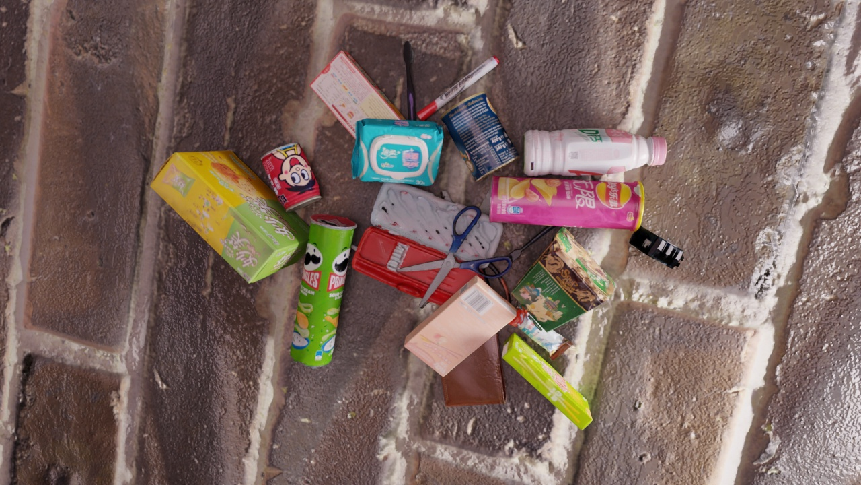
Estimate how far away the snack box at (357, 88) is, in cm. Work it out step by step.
Endpoints: (341, 50), (401, 119)
True size ≈ 14.1 cm
Size in the image = sqrt((401 - 341)^2 + (119 - 50)^2) = 91 px
Focal length ≈ 620 px
Depth = focal length * true size / size in the image = 620 * 14.1 / 91 = 96.1 cm
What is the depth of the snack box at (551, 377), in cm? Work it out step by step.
Endpoints: (506, 343), (591, 421)
True size ≈ 17.5 cm
Size in the image = sqrt((591 - 506)^2 + (421 - 343)^2) = 115 px
Depth = focal length * true size / size in the image = 620 * 17.5 / 115 = 94.3 cm
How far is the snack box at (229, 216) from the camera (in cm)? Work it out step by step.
Endpoints: (175, 152), (290, 265)
True size ≈ 24.6 cm
Size in the image = sqrt((290 - 175)^2 + (265 - 152)^2) = 161 px
Depth = focal length * true size / size in the image = 620 * 24.6 / 161 = 94.7 cm
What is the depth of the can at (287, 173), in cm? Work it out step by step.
Endpoints: (278, 146), (304, 205)
True size ≈ 10.1 cm
Size in the image = sqrt((304 - 278)^2 + (205 - 146)^2) = 64 px
Depth = focal length * true size / size in the image = 620 * 10.1 / 64 = 97.8 cm
